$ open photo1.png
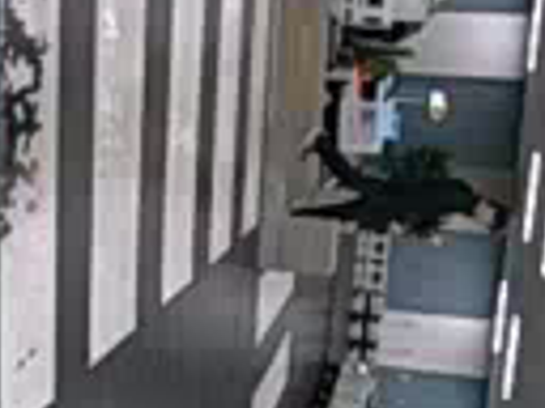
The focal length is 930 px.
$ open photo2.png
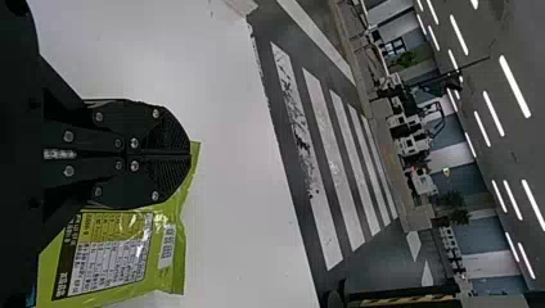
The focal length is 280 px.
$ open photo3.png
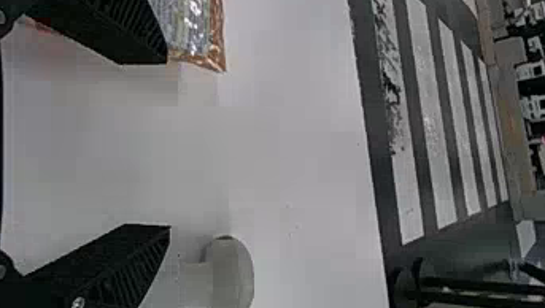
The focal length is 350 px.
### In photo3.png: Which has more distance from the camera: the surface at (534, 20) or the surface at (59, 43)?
The surface at (534, 20).

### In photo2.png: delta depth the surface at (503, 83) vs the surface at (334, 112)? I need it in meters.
Roughly 1.47 meters.

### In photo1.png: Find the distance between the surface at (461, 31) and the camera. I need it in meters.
Roughly 13.34 meters.

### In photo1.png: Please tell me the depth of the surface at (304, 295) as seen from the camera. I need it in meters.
Roughly 9.65 meters.

